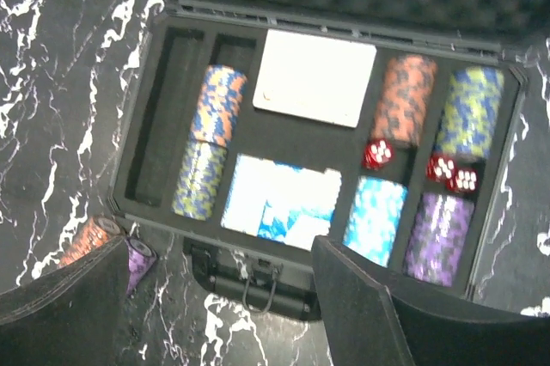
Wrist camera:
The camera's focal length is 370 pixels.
Query: What's the left-right separation from the fingertips to the case seen at x=469, y=25? Reply in plain English.
Result: The lateral move that lines the hand up with the case seen at x=469, y=25 is 0.208 m right.
Query: What's the approach distance from the fingertips to the case seen at x=469, y=25? Reply in plain English.
Result: The gripper's remaining advance to be level with the case seen at x=469, y=25 is 0.221 m.
